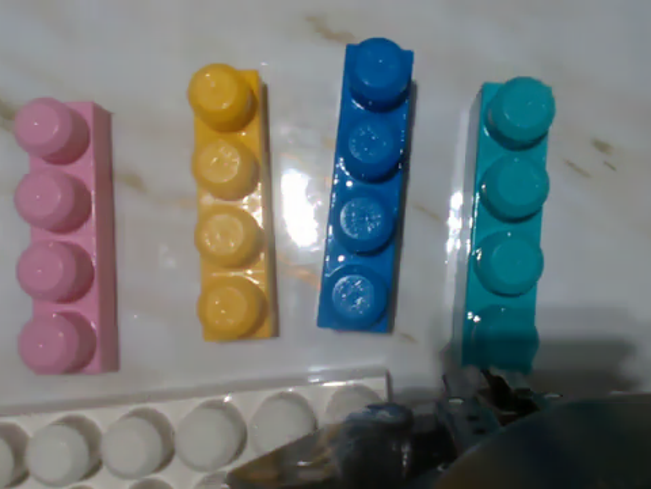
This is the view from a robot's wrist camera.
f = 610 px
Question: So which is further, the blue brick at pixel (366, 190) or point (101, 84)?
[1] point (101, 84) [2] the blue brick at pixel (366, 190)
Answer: [1] point (101, 84)

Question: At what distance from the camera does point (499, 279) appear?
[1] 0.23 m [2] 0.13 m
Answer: [1] 0.23 m

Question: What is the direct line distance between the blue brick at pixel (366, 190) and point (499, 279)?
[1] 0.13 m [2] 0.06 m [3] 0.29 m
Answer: [2] 0.06 m

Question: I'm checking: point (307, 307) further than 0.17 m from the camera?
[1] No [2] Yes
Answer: [2] Yes

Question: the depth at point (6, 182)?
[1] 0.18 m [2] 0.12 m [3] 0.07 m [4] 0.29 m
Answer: [4] 0.29 m

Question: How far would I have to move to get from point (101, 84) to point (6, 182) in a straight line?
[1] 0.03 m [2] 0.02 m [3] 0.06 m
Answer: [3] 0.06 m

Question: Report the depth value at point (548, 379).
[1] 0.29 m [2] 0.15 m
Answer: [1] 0.29 m

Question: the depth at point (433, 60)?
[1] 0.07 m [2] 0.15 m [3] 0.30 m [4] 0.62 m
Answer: [3] 0.30 m

